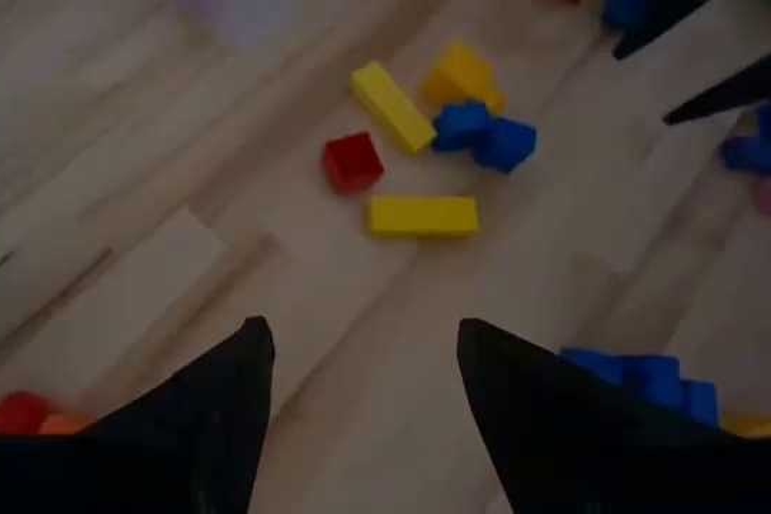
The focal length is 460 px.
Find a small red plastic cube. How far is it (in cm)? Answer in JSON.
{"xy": [351, 164], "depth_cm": 30.4}
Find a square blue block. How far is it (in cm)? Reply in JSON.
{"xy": [600, 359], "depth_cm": 30.4}
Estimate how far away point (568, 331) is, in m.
0.328
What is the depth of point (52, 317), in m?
0.274
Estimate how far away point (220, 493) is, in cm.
6.9
